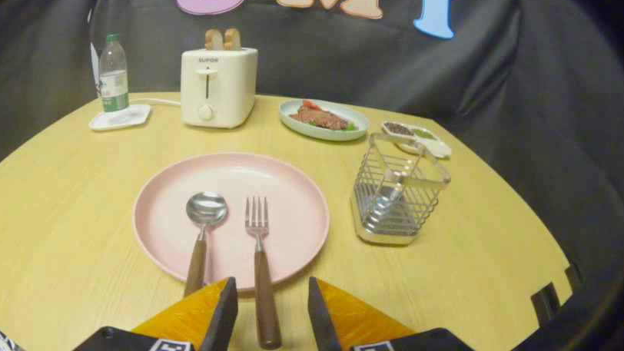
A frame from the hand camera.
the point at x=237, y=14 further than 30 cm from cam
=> yes
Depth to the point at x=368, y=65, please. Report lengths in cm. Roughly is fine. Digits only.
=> 73
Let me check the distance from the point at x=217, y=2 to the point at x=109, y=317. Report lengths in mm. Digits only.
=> 873
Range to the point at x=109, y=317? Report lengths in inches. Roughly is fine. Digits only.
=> 5
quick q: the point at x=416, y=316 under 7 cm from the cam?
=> no
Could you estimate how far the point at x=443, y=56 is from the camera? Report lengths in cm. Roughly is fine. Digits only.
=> 69
